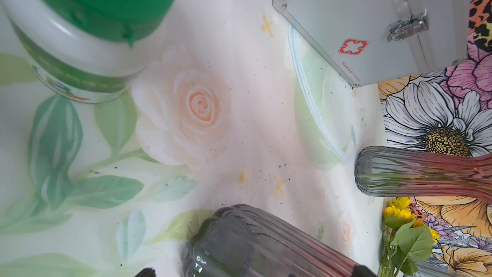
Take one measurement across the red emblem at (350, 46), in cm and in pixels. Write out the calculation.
Real size: about 3.2 cm
Edge pixels: (342, 45), (364, 48)
Apparent size = sqrt((364 - 342)^2 + (48 - 45)^2) = 22 px
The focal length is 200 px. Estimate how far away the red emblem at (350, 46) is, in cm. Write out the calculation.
Distance from the camera = focal length * real size / apparent size = 200 * 3.2 / 22 = 29.1 cm
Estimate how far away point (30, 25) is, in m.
0.06
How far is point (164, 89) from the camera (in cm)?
16.3
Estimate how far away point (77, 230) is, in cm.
13.0
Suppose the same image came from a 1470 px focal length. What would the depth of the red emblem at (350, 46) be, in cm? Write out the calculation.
Distance from the camera = focal length * real size / apparent size = 1470 * 3.2 / 22 = 213.8 cm
